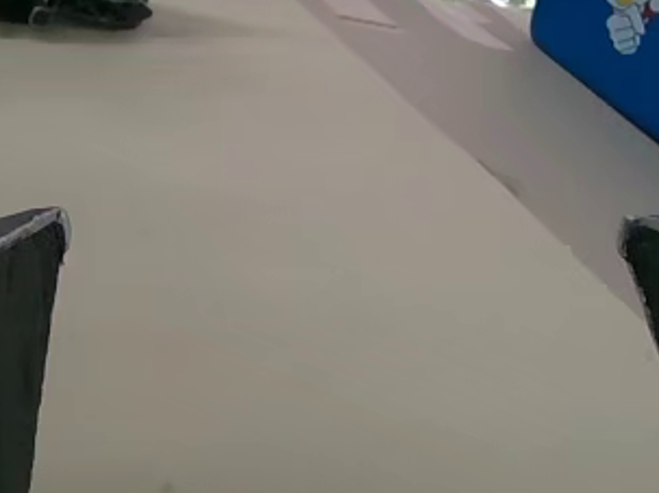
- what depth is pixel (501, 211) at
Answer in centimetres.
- 50.6 centimetres
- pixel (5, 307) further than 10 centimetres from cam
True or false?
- False
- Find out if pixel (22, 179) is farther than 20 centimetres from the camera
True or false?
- True
